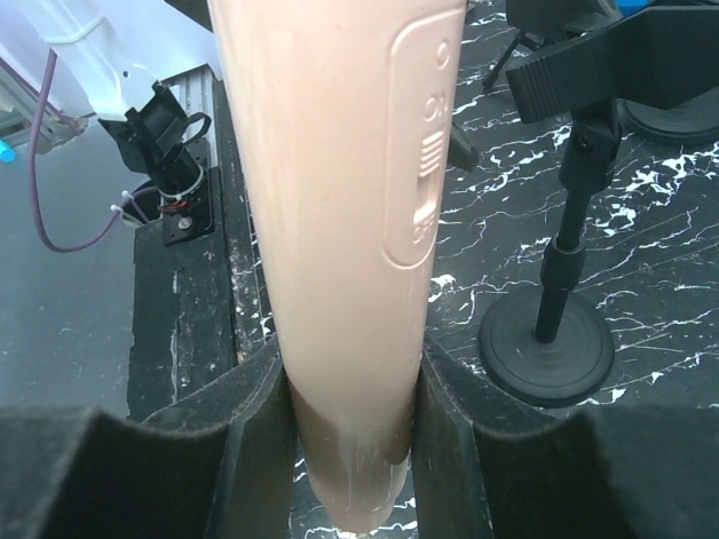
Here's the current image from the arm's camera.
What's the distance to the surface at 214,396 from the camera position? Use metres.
roughly 0.084 m
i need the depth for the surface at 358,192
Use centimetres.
roughly 6.1 cm
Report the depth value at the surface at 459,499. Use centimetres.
roughly 7.5 cm
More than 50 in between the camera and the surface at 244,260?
no
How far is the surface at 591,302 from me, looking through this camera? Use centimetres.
roughly 40.0 cm
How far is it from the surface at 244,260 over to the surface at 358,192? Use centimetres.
roughly 49.6 cm
